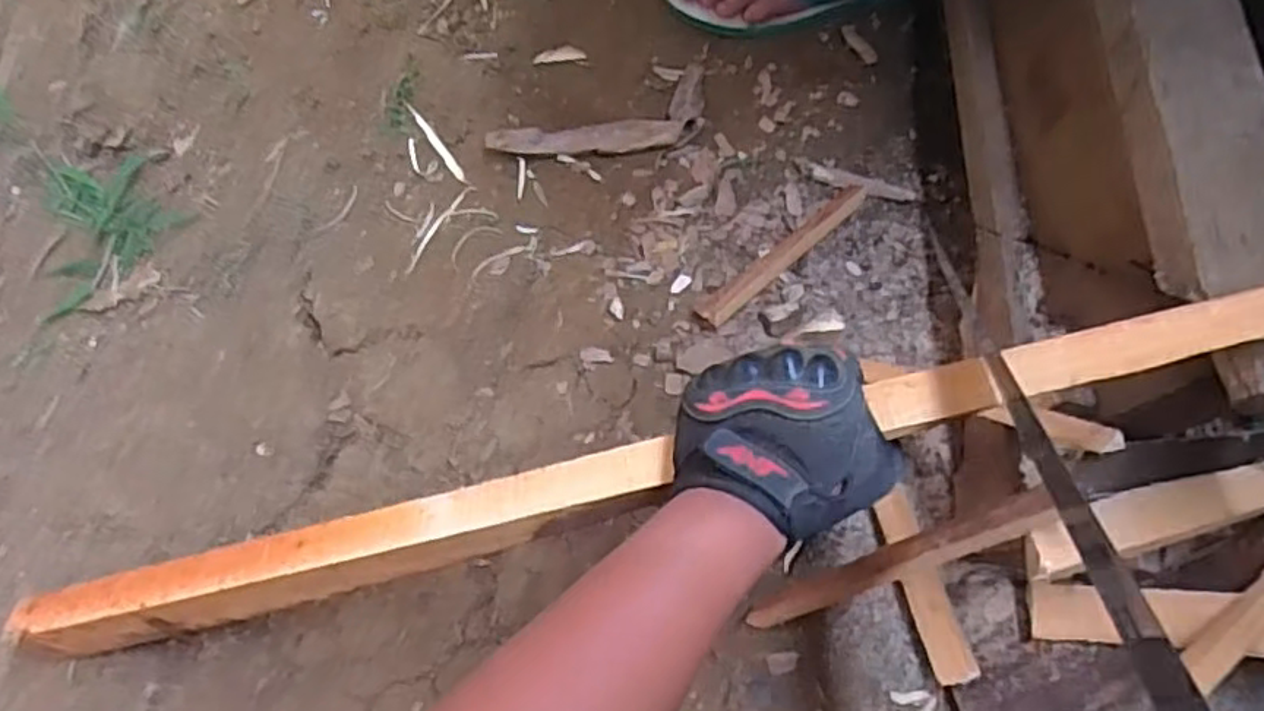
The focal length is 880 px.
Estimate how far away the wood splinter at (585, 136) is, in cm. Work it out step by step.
Opposite edges: (484, 146), (687, 129)
Physical size ~ 18.1 cm
Size in the image = sqrt((687 - 484)**2 + (146 - 129)**2) = 204 px
Depth = focal length * physical size / size in the image = 880 * 18.1 / 204 = 78.1 cm
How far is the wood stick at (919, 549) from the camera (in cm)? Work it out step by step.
Opposite edges: (746, 620), (1052, 503)
Physical size ~ 21.1 cm
Size in the image = sqrt((1052 - 746)**2 + (620 - 503)**2) = 328 px
Depth = focal length * physical size / size in the image = 880 * 21.1 / 328 = 56.6 cm
